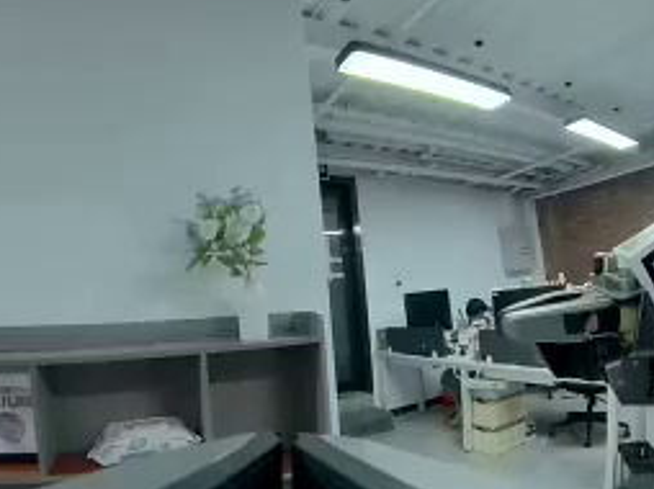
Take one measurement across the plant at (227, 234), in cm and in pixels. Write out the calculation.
Actual span ≈ 15.0 cm
Endpoints: (227, 196), (227, 271)
Span in the image = 271 − 196 = 75 px
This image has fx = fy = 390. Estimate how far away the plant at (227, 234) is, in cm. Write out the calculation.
Distance = focal length × actual span / span in the image = 390 × 15.0 / 75 = 78.0 cm
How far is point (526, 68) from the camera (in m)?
2.676
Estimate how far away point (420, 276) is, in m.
4.538
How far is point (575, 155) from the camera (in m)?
4.402
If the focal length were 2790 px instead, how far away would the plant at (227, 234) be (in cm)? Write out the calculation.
Distance = focal length × actual span / span in the image = 2790 × 15.0 / 75 = 558.0 cm
